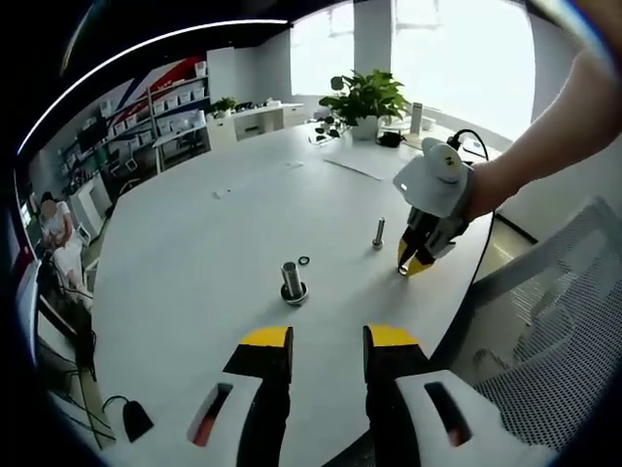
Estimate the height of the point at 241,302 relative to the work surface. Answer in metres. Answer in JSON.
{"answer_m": 0.000}
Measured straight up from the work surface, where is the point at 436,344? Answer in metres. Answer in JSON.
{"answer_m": 0.000}
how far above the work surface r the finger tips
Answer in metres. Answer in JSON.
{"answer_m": 0.133}
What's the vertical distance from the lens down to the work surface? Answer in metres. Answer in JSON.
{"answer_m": 0.253}
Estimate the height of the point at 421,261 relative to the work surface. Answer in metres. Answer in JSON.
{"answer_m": 0.053}
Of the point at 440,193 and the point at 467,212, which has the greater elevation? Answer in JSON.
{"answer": "point at 440,193"}
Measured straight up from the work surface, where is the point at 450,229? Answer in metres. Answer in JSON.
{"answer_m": 0.115}
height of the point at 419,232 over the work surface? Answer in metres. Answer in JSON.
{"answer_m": 0.073}
